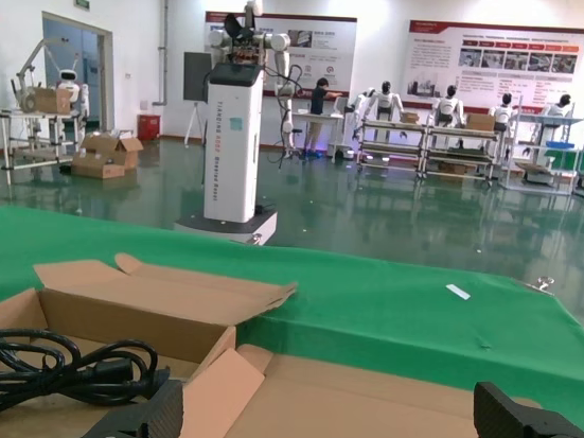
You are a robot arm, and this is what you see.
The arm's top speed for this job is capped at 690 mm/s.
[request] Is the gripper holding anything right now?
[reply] No, the two dark jaws at the bottom of the view are apart with nothing gripped between them.
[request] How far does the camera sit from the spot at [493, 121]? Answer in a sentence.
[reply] The depth of the spot at [493, 121] is 5.52 metres.
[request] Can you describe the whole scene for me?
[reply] In the foreground, open cardboard boxes sit on a green-covered surface, and the one on the left has a black cable in it. Behind them is a large room with a shiny green floor, a tall white robot on a wheeled base, and several humanoid robots by workbenches along the back. Posters hang on the white walls, and a person in dark clothing stands near the back.
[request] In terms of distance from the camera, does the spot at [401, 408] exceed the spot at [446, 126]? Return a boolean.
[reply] false
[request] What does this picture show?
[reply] It shows a robotics workspace with several robots in the background and open cardboard boxes on a green surface up front.
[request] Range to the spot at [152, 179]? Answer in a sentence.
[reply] From the look of it, the spot at [152, 179] is 4.66 metres from the camera.
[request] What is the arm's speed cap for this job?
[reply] 690 mm/s
